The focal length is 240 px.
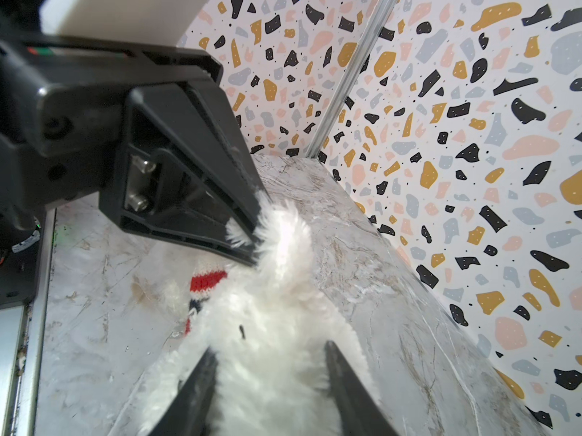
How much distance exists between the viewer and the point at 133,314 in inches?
12.38

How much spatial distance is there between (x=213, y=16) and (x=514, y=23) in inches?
23.93

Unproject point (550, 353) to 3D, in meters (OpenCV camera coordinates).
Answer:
(0.486, 0.239, 0.504)

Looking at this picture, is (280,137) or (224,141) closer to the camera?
(224,141)

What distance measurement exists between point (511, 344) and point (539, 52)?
0.537 meters

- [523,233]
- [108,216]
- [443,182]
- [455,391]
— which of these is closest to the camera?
[108,216]

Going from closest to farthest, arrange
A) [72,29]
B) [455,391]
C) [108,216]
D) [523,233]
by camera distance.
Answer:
[72,29]
[108,216]
[455,391]
[523,233]

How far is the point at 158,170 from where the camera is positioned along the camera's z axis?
3.91 inches

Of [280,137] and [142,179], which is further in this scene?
[280,137]

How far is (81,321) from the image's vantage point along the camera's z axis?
284 millimetres

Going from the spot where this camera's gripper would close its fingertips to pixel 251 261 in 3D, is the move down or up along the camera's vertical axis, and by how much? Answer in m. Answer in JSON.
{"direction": "up", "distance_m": 0.033}

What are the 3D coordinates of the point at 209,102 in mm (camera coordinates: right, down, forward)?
(-34, -45, 99)

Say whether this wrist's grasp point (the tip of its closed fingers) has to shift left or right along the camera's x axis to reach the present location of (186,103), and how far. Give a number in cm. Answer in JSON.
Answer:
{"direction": "left", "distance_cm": 3.1}

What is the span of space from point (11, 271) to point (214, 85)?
0.373m

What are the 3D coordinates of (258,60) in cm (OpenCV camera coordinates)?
(-8.6, -38.5, 63.3)

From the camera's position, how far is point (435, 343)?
0.517m

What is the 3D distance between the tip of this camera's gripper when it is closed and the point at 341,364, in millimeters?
28

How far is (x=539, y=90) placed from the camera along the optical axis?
1.622ft

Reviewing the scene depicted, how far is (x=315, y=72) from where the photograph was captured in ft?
2.411

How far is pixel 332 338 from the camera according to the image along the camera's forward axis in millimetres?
95

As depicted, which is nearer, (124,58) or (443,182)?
(124,58)

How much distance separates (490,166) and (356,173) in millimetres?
333

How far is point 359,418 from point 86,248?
1.402 ft

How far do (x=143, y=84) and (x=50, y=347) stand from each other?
33.5 centimetres

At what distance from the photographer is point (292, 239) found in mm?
93

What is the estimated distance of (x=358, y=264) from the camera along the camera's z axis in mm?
582

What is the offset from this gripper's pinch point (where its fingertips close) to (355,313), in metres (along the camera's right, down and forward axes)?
(0.130, 0.121, 0.388)
